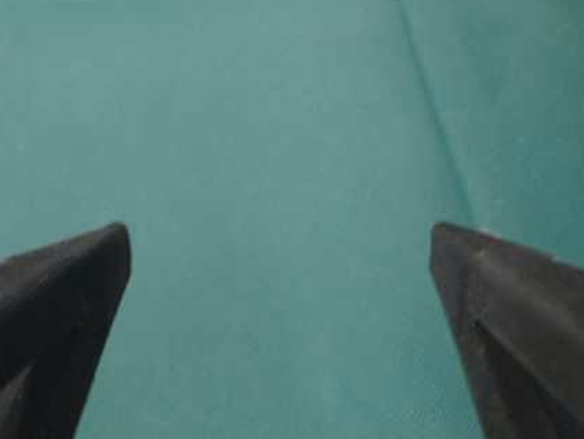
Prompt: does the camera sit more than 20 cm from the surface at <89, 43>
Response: yes

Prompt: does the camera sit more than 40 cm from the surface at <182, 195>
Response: no

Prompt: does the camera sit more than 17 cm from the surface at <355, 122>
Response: yes

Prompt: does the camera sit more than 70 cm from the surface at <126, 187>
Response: no

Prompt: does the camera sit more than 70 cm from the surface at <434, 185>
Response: no

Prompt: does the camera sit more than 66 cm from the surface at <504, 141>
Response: no

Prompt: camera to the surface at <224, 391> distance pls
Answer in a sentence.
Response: In camera coordinates, the surface at <224, 391> has a depth of 27.7 cm.

